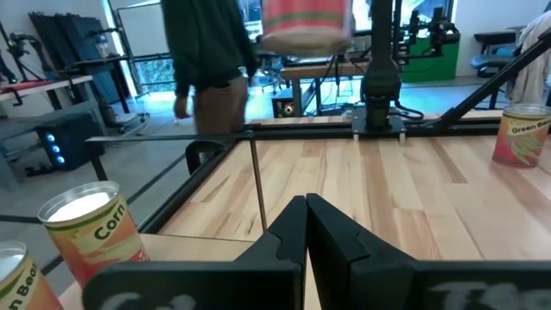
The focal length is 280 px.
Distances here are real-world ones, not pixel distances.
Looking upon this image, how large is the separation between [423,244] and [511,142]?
0.30 metres

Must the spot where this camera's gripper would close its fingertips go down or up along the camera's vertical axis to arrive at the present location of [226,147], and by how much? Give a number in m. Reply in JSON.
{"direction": "up", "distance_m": 0.045}

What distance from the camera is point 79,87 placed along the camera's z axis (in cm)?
328.3

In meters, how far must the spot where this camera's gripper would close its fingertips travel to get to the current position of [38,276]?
0.22

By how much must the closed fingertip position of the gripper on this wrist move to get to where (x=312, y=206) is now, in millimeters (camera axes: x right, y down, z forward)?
(1, -3, -16)

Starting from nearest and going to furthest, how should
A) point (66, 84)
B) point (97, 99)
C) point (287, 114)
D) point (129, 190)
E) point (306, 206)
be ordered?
point (306, 206), point (129, 190), point (287, 114), point (66, 84), point (97, 99)

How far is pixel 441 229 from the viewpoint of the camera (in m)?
0.38

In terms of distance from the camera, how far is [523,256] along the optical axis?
32.6 cm

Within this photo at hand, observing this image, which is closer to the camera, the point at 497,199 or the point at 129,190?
the point at 497,199

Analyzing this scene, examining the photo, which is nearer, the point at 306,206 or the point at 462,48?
the point at 306,206

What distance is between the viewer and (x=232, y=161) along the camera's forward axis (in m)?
0.66

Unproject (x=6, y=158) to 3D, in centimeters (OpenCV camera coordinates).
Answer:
(-261.1, 0.2, 265.3)

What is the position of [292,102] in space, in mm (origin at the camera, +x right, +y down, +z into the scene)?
(138, -551, 2762)

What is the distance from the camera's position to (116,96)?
4.00 m

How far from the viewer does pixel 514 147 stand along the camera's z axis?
19.39 inches

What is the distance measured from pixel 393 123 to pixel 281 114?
6.651 ft

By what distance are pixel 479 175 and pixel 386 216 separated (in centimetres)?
21.6

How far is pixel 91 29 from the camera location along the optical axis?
3817 millimetres

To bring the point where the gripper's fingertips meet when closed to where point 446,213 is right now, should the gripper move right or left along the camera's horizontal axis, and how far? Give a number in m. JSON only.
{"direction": "right", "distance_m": 0.239}

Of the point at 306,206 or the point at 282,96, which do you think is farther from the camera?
the point at 282,96

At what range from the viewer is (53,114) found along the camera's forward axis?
2911 millimetres

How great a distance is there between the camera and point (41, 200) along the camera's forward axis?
7.476 feet

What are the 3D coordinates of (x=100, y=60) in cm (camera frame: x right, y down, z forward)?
(-228.6, -124.6, 354.6)

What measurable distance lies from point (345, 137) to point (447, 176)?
26.6 centimetres

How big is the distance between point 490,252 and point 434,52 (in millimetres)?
1967

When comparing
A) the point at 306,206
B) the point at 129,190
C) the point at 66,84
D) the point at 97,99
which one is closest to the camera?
the point at 306,206

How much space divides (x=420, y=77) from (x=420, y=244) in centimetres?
440.5
